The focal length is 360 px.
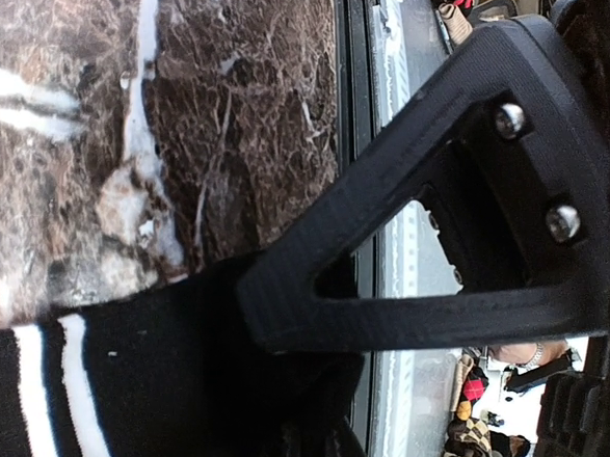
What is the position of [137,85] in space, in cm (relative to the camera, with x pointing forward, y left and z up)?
(6.6, 3.6, 3.1)

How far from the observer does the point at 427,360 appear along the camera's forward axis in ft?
0.95

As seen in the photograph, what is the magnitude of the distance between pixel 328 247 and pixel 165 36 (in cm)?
6.2

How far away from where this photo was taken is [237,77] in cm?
9.5

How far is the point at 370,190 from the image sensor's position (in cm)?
6.8

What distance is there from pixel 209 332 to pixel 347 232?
0.136 feet

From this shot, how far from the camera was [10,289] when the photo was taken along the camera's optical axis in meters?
0.04

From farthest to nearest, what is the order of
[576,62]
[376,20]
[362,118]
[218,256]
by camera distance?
[376,20], [362,118], [218,256], [576,62]

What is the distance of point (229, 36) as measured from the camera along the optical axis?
3.60 inches

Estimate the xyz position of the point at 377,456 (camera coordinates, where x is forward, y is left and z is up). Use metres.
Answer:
(0.188, -0.046, -0.142)

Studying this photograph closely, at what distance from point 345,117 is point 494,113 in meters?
0.10

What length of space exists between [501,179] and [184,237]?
0.233 feet

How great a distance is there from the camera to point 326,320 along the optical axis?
0.223 ft

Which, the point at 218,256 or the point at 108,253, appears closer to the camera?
the point at 108,253

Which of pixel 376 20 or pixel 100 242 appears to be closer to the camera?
pixel 100 242

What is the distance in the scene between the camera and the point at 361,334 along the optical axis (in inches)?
2.59

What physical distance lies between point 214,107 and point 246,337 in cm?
5.9

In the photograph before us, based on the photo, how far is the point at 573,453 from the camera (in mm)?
68

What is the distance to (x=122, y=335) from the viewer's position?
0.06 metres

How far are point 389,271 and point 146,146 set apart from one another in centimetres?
15.9

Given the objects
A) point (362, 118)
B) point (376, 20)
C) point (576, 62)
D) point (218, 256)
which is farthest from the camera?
point (376, 20)

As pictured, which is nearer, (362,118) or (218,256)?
(218,256)

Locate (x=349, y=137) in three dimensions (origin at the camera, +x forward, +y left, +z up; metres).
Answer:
(0.164, -0.021, 0.043)
